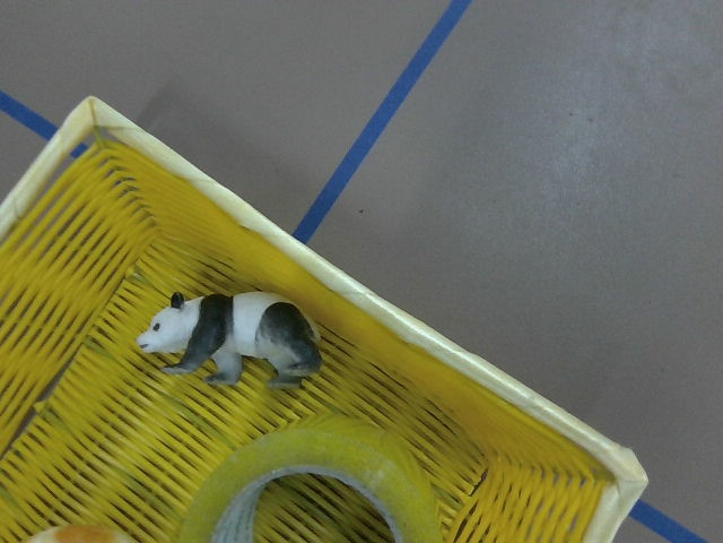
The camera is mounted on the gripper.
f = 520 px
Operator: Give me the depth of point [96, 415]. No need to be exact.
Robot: around 27 cm
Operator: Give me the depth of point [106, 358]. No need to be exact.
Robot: around 28 cm
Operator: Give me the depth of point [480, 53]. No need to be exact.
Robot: around 30 cm
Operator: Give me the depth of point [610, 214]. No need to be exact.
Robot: around 29 cm
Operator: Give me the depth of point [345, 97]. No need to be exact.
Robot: around 30 cm
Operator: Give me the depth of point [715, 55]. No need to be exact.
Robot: around 30 cm
